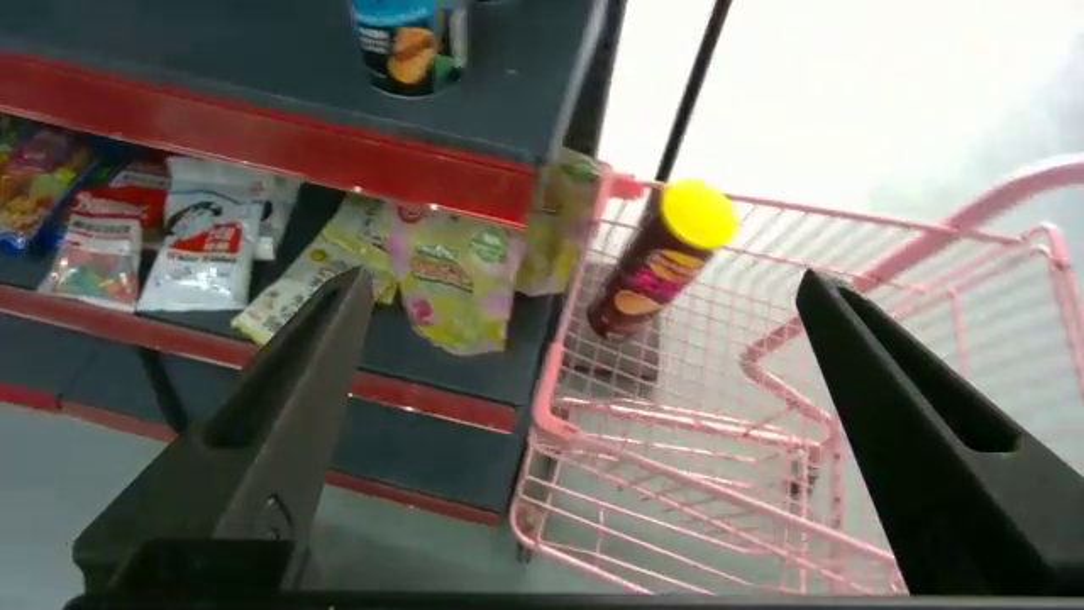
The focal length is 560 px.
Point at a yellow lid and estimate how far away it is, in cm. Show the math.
Pixel: (698, 212)
Endpoints: (663, 191), (732, 237)
Size in the image = √((732 − 663)² + (237 − 191)²) = 83 px
Physical size ≈ 6.8 cm
Distance from the camera = focal length × physical size / size in the image = 560 × 6.8 / 83 = 45.9 cm
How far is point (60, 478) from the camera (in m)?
1.034
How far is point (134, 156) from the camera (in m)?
0.812
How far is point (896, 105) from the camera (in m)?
1.884
